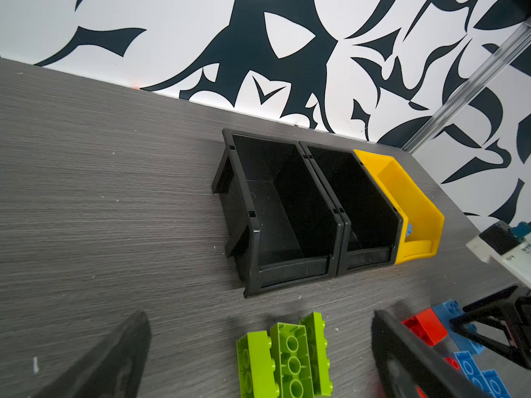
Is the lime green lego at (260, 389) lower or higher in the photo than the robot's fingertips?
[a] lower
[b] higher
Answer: [a]
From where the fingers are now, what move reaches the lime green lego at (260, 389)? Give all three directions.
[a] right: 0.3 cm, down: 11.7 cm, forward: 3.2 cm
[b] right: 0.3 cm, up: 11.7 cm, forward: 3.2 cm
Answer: [a]
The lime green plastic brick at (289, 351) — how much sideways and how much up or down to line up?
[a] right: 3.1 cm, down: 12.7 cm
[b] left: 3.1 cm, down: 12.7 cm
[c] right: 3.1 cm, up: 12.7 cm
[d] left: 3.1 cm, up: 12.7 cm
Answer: [a]
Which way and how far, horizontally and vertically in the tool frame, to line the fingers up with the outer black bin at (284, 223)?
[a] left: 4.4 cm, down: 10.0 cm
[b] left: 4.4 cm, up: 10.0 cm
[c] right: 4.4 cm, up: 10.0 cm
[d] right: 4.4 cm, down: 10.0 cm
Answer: [d]
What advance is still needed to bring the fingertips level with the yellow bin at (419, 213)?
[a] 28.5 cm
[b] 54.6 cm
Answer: [a]
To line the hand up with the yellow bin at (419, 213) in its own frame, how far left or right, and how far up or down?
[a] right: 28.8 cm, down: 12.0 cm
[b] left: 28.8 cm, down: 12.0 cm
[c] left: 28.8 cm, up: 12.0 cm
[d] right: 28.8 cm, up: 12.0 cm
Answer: [a]
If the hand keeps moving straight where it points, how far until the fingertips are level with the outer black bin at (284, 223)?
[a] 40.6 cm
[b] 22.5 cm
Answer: [b]
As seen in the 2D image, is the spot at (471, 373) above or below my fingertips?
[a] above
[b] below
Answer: [b]
